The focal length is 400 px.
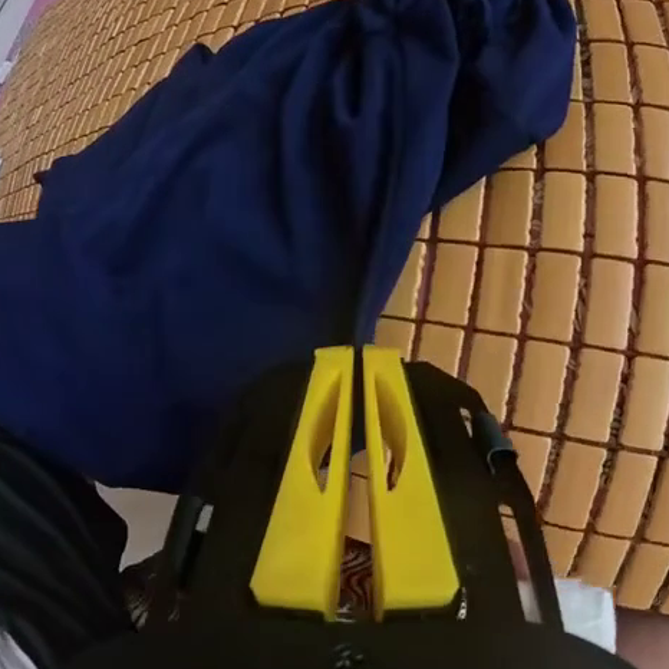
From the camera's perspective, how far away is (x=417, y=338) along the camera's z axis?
165 millimetres

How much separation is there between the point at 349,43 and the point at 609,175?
143 mm

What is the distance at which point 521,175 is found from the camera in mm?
149

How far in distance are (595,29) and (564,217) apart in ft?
0.338

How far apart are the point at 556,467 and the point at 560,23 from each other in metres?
0.191

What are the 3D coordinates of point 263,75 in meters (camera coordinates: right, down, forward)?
(-0.041, -0.145, 0.198)

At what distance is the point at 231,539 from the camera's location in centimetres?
6.4

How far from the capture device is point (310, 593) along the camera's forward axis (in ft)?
0.183

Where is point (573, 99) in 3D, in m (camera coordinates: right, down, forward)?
(0.103, -0.104, 0.139)

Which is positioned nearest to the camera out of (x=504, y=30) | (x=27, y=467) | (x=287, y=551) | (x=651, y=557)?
(x=287, y=551)

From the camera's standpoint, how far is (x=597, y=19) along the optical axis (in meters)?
0.131

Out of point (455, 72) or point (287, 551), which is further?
point (455, 72)

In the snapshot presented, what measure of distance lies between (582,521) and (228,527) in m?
0.135

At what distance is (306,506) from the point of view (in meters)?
0.070

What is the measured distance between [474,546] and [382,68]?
190 mm

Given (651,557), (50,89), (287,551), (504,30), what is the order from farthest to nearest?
(50,89)
(504,30)
(651,557)
(287,551)

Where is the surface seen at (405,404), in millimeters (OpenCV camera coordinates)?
(16, 16, 90)

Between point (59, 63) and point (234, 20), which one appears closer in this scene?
point (234, 20)

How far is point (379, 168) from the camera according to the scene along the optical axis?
0.163 meters

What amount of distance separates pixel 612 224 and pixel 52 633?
1.370 feet

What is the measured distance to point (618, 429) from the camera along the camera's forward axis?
0.124 m

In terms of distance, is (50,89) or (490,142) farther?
(50,89)

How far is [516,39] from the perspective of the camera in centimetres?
13.7
